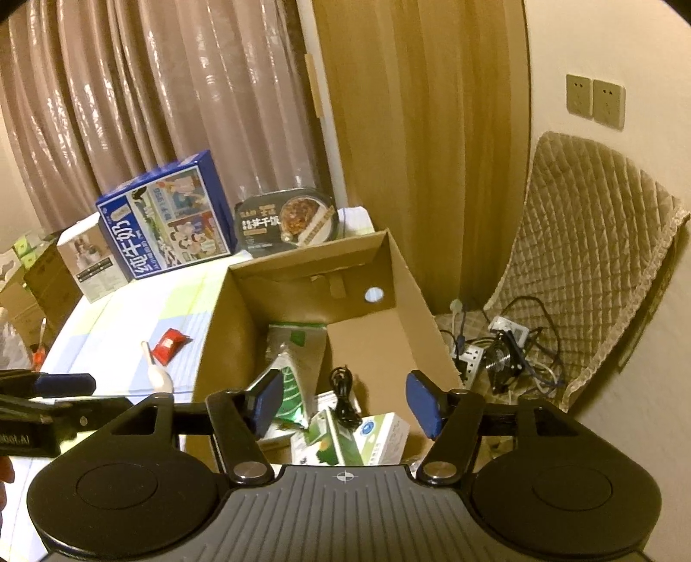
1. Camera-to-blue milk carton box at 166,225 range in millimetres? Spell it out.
six hundred millimetres
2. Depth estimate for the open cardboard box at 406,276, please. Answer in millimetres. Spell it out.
three hundred forty-two millimetres
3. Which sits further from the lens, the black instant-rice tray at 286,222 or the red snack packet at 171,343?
the black instant-rice tray
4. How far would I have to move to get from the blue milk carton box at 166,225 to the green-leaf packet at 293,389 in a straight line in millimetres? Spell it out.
four hundred ninety millimetres
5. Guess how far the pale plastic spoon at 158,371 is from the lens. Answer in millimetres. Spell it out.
four hundred twenty-nine millimetres
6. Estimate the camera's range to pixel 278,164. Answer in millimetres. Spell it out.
one thousand four hundred six millimetres
